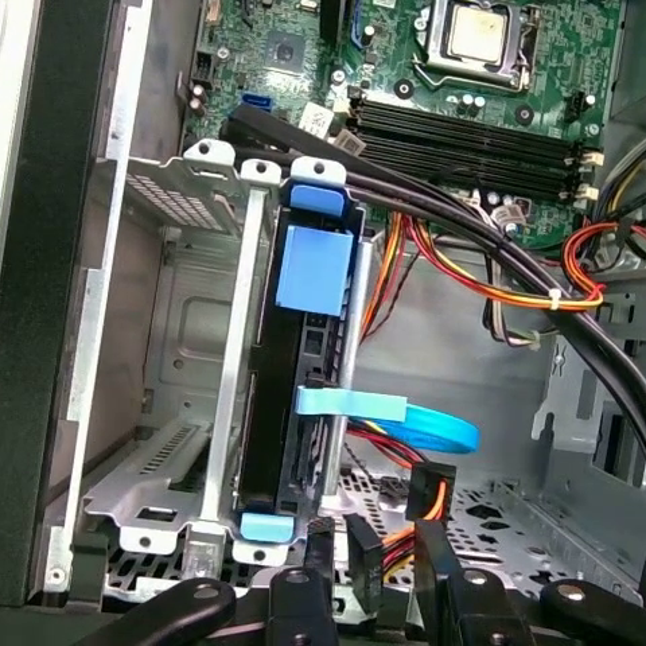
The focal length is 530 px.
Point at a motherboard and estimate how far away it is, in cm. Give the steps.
Position in the image: (454, 93)
Edges: (196, 60), (601, 128)
Apparent size = √((601 − 196)² + (128 − 60)²) = 411 px
Actual size ≈ 24.3 cm
Distance from the camera = focal length × actual size ÷ apparent size = 530 × 24.3 ÷ 411 = 31.3 cm
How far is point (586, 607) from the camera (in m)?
0.098
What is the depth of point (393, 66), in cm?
31.1
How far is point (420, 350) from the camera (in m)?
0.334
